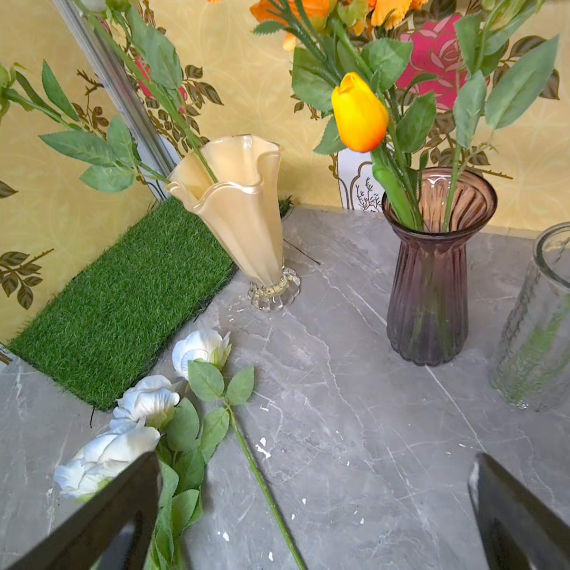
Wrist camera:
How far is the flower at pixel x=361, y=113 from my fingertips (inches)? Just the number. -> 7.4
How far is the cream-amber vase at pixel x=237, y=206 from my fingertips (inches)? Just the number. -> 12.3
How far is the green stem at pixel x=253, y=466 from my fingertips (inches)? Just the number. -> 12.6
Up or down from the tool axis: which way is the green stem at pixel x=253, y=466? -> down
